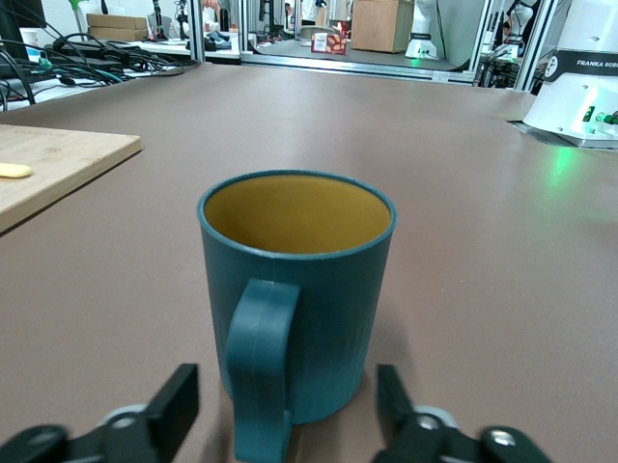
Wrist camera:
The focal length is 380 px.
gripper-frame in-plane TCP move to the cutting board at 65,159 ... left by 10.0 inches and up by 4.8 inches
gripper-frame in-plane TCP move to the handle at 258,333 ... left by 0.2 inches and up by 1.4 inches
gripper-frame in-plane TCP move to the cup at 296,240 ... right by 0.1 inches and up by 2.2 inches
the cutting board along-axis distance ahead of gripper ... 9.6 inches
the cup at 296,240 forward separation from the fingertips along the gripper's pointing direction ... 1.6 inches
